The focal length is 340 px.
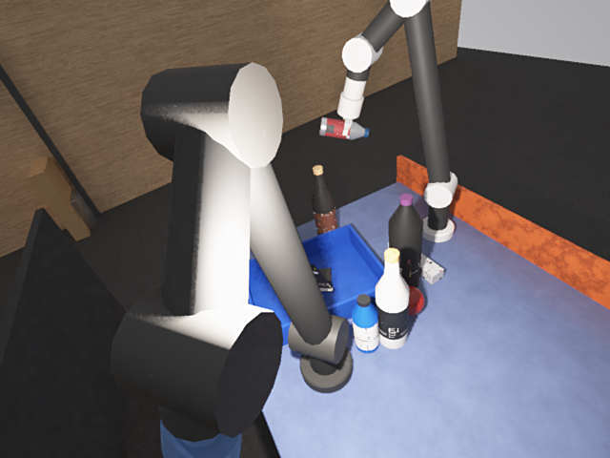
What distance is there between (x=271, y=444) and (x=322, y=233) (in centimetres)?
88.9

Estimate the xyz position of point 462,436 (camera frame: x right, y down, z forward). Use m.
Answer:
(0.323, 0.425, 0.693)

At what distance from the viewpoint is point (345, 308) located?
924mm

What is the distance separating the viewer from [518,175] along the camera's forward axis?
246.9cm

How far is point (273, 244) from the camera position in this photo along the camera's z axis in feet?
1.523

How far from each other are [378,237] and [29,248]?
985 millimetres

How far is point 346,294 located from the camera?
1023 millimetres

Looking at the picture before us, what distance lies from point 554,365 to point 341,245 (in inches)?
25.98

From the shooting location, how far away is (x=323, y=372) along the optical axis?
31.36 inches

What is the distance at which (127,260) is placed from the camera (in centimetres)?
243.9

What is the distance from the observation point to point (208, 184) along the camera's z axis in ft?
0.990

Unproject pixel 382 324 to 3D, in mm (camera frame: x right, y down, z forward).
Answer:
(189, 233, 822)

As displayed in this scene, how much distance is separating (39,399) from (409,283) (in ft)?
2.799

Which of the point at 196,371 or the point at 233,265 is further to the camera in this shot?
the point at 233,265

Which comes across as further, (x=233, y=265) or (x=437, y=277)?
(x=437, y=277)

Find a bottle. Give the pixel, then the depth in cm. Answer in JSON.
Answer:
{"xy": [338, 129], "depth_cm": 106.8}

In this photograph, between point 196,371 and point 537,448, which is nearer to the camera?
point 196,371

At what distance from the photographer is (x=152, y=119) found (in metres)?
0.334
